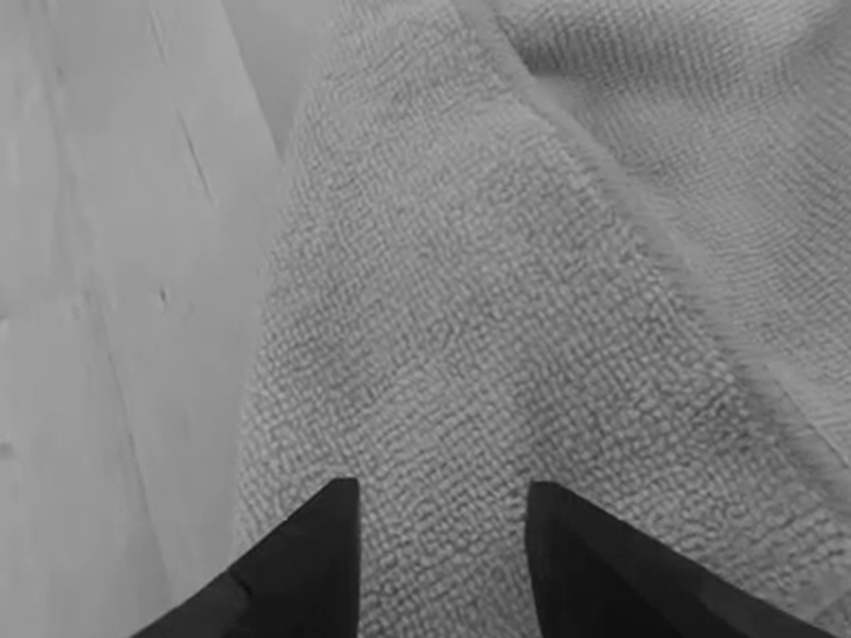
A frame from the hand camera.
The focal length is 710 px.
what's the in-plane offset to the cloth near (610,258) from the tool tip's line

That's 2.6 centimeters to the right and 3.4 centimeters up.

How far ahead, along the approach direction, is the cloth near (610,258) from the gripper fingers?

2.5 centimeters.

